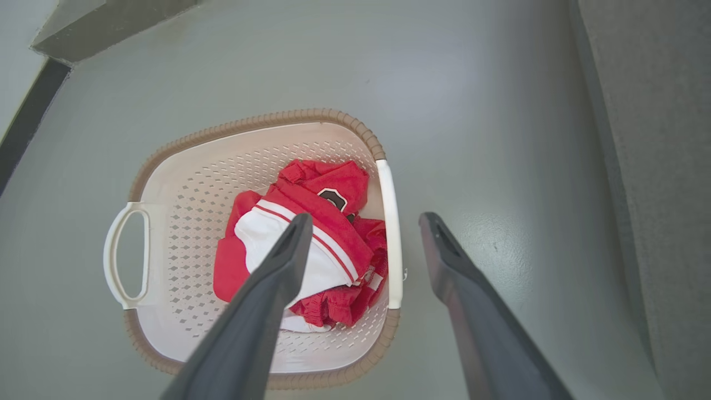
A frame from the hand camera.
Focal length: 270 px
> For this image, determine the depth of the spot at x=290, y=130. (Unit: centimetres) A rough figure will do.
25 cm
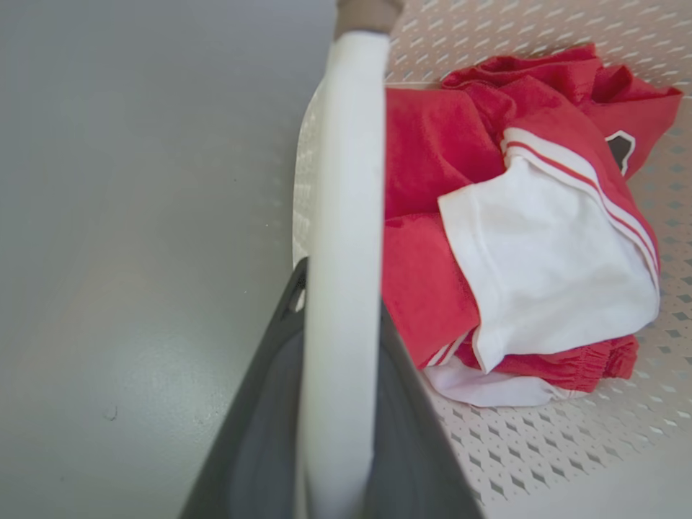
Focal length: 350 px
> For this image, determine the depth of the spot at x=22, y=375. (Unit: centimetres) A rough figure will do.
17 cm
